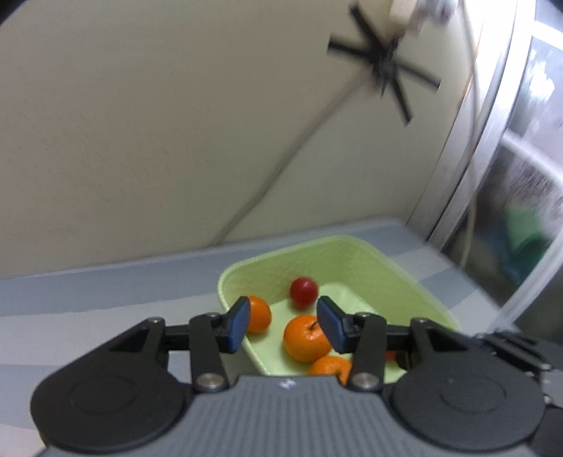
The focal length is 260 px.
I want the one farther from the camera, the red fruit located at [303, 292] or the spot at [302, 342].
The red fruit located at [303, 292] is farther.

I want the one farther from the camera, the spot at [446, 249] or the spot at [379, 204].
The spot at [446, 249] is farther.

I want the one farther from the camera, the spot at [179, 96] or the spot at [367, 379].
The spot at [179, 96] is farther.

How far apart, point to point, are the red fruit located at [303, 292] and the spot at [446, 249]?
0.456 metres

So how far away from us is the spot at [488, 257] in this picture?
Roughly 0.439 metres.

So how far away from us is the spot at [417, 185] in this picture?
It's 0.466 metres away.

Could you tell me how far apart the spot at [488, 257] and the spot at [379, 204] really are?
They're about 0.287 metres apart.

